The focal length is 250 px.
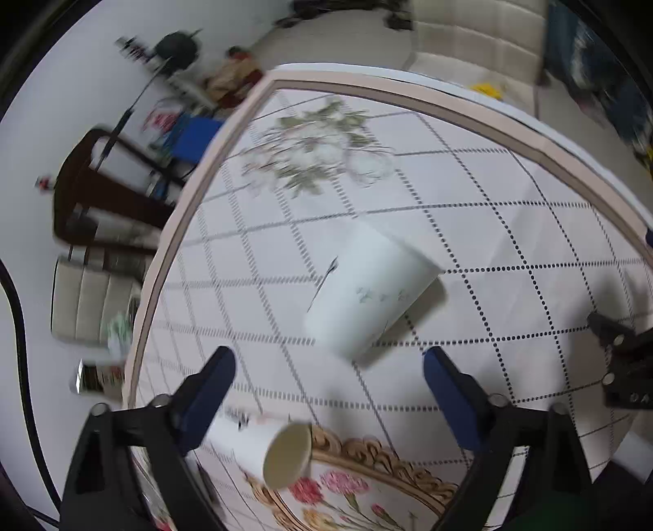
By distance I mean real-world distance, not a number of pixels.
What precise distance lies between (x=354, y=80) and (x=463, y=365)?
358 millimetres

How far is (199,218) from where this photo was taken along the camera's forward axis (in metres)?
0.324

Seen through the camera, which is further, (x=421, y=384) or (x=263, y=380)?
(x=263, y=380)

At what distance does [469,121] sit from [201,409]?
323mm

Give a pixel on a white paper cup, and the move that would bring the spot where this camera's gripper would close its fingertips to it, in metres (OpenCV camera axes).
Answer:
(369,290), offset (0.028, -0.026, 0.034)

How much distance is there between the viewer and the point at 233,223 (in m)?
0.296

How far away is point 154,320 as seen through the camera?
343 mm

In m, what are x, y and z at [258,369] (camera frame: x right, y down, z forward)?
(-0.078, 0.102, 0.258)

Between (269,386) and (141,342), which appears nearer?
(269,386)

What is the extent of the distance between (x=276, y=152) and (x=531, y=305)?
330 millimetres

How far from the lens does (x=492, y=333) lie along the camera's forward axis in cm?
18.1

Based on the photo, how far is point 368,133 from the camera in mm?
245

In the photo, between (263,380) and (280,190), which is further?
(280,190)

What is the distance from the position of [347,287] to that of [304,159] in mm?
181

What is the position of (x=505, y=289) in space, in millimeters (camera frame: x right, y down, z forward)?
(156, 11, 181)

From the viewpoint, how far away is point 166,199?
1484mm

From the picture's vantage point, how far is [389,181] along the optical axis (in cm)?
23.1

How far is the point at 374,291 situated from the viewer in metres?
0.164
